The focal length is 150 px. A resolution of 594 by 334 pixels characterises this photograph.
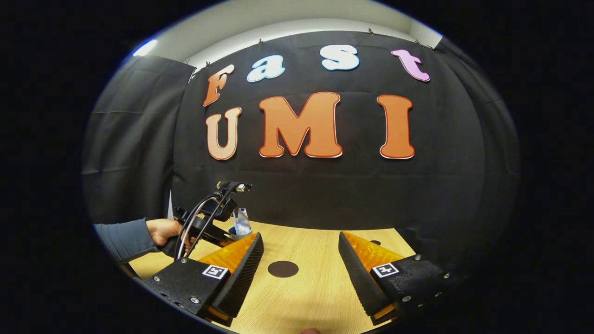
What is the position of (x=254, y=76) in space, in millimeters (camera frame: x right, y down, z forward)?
(-240, -572, 614)

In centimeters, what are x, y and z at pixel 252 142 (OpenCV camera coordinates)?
(-21.5, -15.2, 65.5)

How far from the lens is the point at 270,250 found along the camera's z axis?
1.464 ft

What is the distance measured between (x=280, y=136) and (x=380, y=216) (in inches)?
22.73

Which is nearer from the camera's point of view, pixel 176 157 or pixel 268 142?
pixel 268 142

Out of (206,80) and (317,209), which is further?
(206,80)

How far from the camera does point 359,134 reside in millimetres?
511

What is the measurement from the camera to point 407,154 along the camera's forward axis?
1.507ft

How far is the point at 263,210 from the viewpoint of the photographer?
0.689 metres

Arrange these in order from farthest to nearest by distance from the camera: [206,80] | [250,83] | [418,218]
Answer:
[206,80] → [250,83] → [418,218]

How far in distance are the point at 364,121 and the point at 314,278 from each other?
61.3 centimetres

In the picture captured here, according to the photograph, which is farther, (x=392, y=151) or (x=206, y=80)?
(x=206, y=80)

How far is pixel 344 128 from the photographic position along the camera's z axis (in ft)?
1.723

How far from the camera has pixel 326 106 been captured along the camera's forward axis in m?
0.531

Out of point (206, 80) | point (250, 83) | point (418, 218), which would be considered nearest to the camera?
point (418, 218)

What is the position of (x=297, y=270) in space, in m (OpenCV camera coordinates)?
(-0.005, 0.326, 0.338)

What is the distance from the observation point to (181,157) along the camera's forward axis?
75.6cm

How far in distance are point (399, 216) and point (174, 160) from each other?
135.5cm

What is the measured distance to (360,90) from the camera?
0.478 m

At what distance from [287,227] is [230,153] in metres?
0.505

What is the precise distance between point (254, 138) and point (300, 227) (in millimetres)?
514

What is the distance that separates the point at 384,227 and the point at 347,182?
30.6 cm

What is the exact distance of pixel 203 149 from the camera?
755mm
